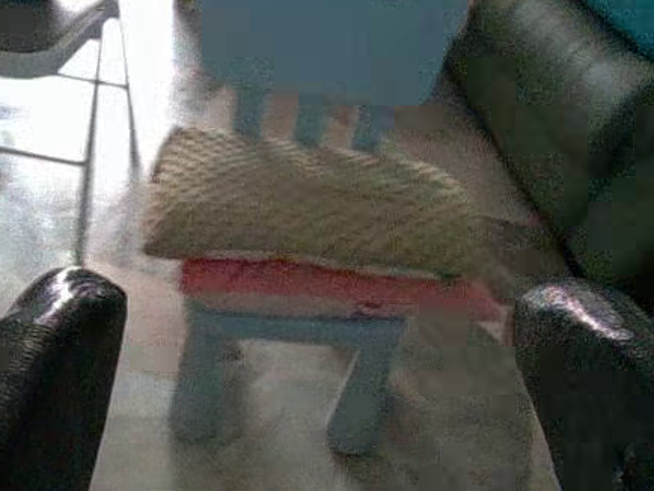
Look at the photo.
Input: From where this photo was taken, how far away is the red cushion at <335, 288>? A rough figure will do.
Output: 0.74 m
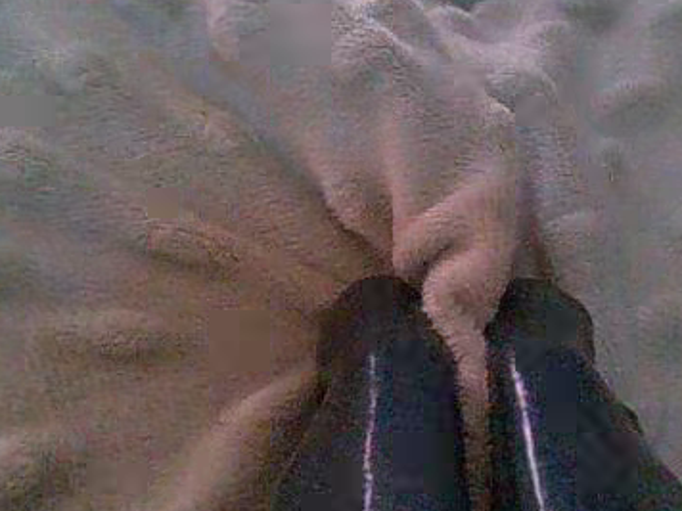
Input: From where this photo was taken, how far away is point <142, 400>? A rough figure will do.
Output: 0.09 m
